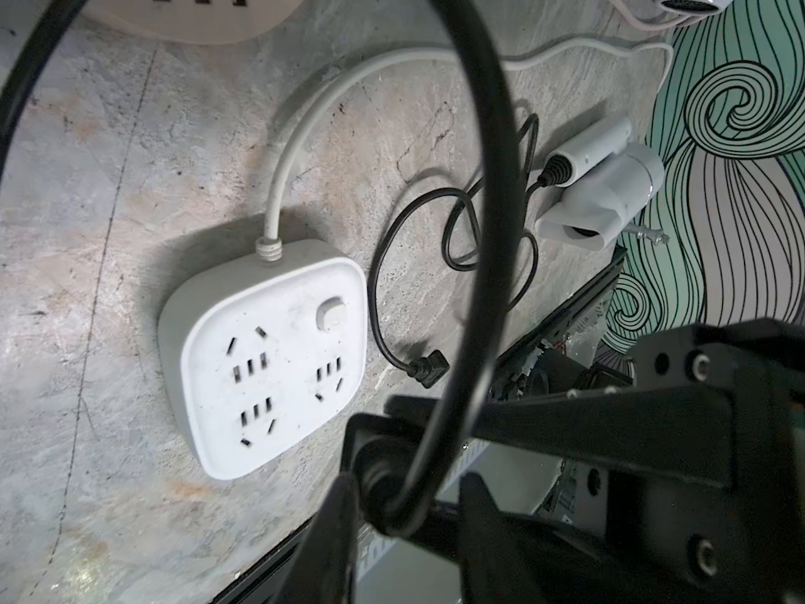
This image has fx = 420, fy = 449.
- A laser rangefinder at the camera fires one pulse that strikes both the square white socket block @ (262, 327) and the black plug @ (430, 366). Does the reflection off the square white socket block @ (262, 327) come back later?
- no
- Which direction should the black plug be pushed, away from the camera or toward the camera, so it ends up the same distance from the lens as the square white socket block @ (262, 327)?
- toward the camera
- To move the square white socket block @ (262, 327) away from the middle of the image, do I slide it right or left?
- left
- If the image were mirrored left-to-right, which side would the square white socket block @ (262, 327) be on relative to the black plug, left or right?
- right
